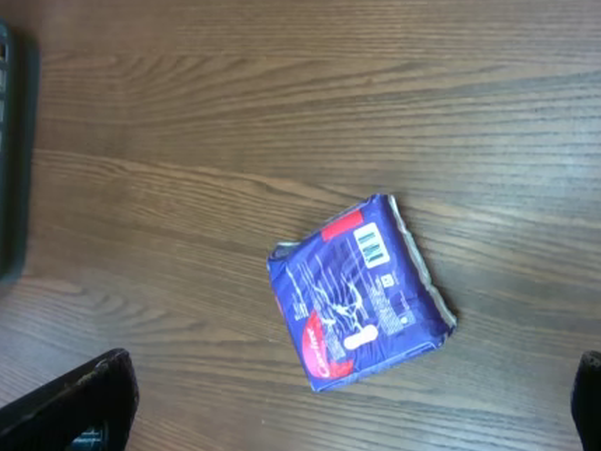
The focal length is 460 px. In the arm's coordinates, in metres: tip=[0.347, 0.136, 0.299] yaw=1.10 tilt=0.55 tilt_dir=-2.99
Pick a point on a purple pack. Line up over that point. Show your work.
Purple pack: at (366, 314)
Where the gripper would land: (478, 255)
Offset right in the picture: about -0.080 m
Offset up in the picture: about -0.044 m
Picture right, in the arm's axes = (cos(yaw), sin(yaw)) = (cos(1.10), sin(1.10)) = (0.454, 0.891)
Picture up, in the arm's axes = (-sin(yaw), cos(yaw)) = (-0.891, 0.454)
Move = offset right * picture right + offset up * picture up = -0.080 * (0.454, 0.891) + (-0.044) * (-0.891, 0.454) = (0.003, -0.091) m
Target = tip + move = (0.347, 0.136) + (0.003, -0.091) = (0.350, 0.045) m
Length of the move = sqrt(0.003^2 + (-0.091)^2) = 0.091 m
Lined up before the move (within 0.02 m)? 0.091 >= 0.02, so no
